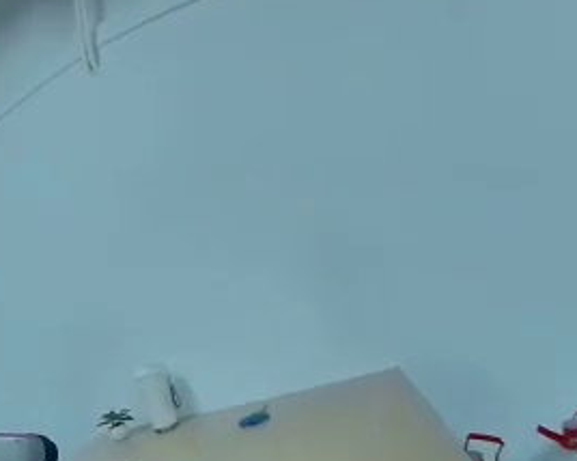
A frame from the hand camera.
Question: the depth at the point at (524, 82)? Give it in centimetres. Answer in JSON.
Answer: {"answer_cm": 89.8}

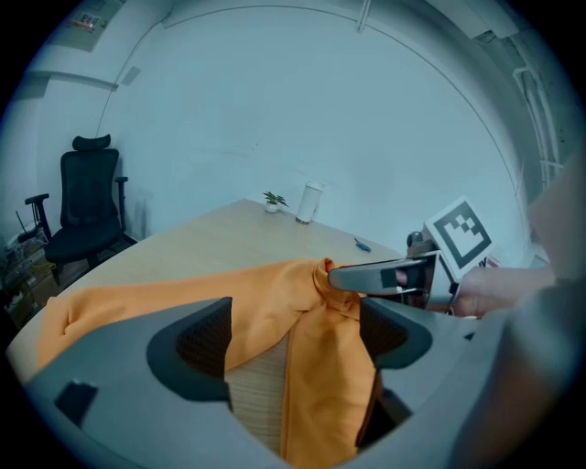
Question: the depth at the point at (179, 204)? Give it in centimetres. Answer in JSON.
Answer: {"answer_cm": 72.5}

